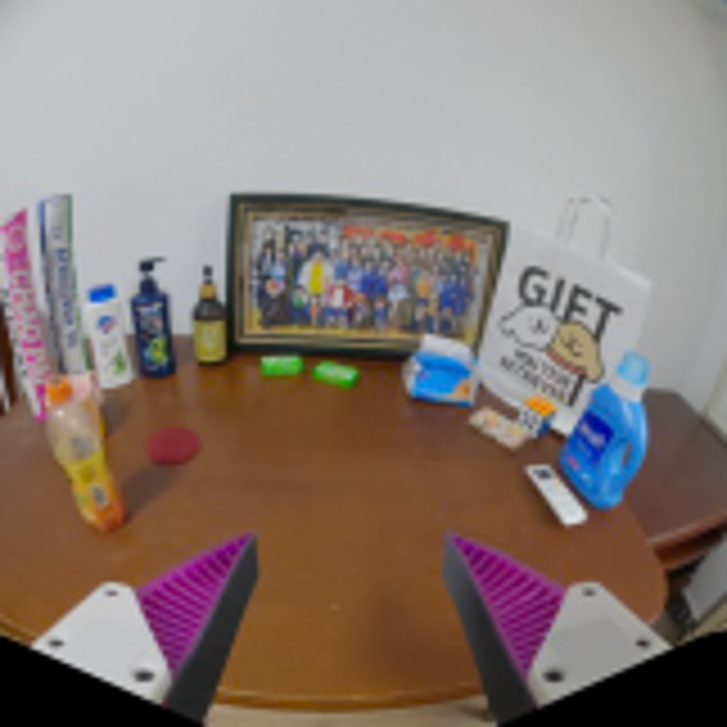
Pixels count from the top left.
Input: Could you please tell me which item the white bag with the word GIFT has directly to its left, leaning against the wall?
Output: The framed group photo
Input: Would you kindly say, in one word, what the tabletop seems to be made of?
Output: Wood
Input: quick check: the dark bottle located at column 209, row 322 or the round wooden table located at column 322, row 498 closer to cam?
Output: That's the round wooden table.
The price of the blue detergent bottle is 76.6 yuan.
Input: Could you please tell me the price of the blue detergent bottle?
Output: The blue detergent bottle costs 76.6 yuan.
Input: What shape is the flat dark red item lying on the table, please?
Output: The flat dark red item is round.
